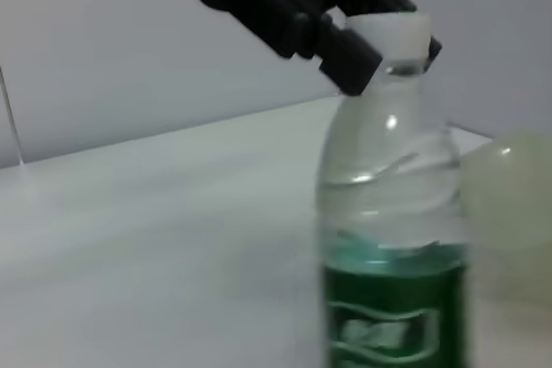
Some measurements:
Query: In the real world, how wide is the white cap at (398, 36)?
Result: The white cap at (398, 36) is approximately 0.7 in in width.
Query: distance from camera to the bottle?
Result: The distance between the lens and the bottle is 11.7 in.
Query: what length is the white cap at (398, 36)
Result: The overall length of the white cap at (398, 36) works out to 1.1 in.
